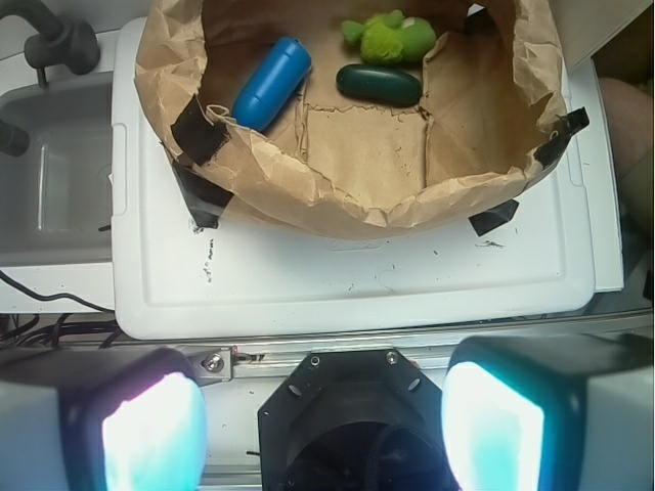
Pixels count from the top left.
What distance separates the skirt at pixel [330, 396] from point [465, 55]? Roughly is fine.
not visible
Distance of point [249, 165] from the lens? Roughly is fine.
17 centimeters
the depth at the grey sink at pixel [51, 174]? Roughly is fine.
31 centimeters
